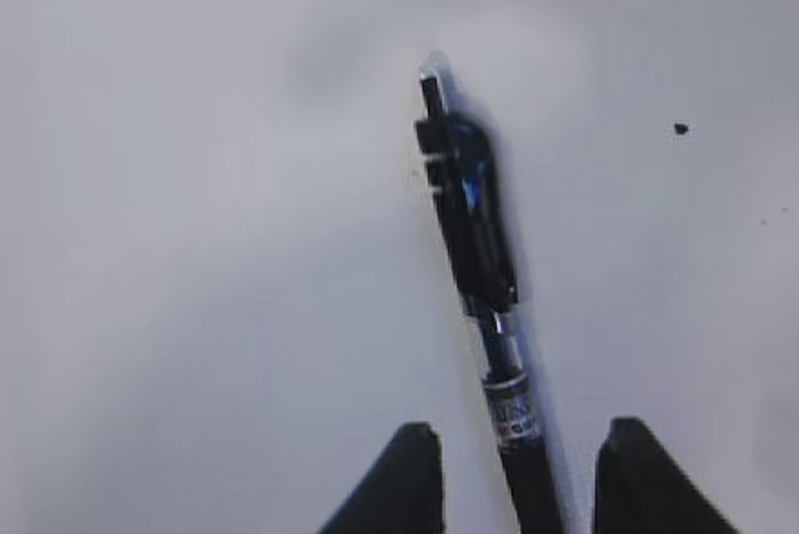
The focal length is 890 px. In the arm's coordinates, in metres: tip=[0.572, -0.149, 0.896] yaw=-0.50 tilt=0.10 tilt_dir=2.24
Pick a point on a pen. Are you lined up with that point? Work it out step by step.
Pen: at (454, 144)
Going straight down, the gripper lands at: (540, 208)
Gap right in the image ~ -0.019 m
Gap up in the image ~ 0.017 m
Image right, in the arm's axes = (cos(yaw), sin(yaw)) = (cos(-0.50), sin(-0.50)) = (0.878, -0.479)
Image up, in the arm's axes = (-sin(yaw), cos(yaw)) = (0.479, 0.878)
Move = gap right * image right + gap up * image up = -0.019 * (0.878, -0.479) + 0.017 * (0.479, 0.878) = (-0.009, 0.024) m
Target = tip + move = (0.572, -0.149) + (-0.009, 0.024) = (0.563, -0.125) m
Distance to move = sqrt((-0.009)**2 + 0.024**2) = 0.026 m
Lined up (within 0.02 m)? 0.026 >= 0.02, so no
